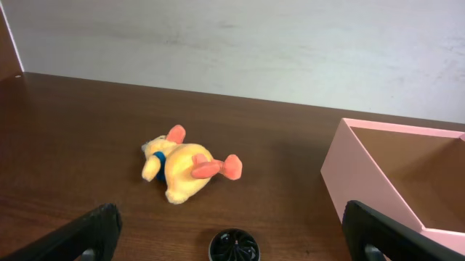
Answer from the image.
Query: How far am I from the black round disc, measured at the fingertips, in centimeters? Round it. Format: JSON
Result: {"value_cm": 17}
Query: What is the current distance between the fingertips and the yellow-orange plush toy, in centimeters? Round it. Format: JSON
Result: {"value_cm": 21}
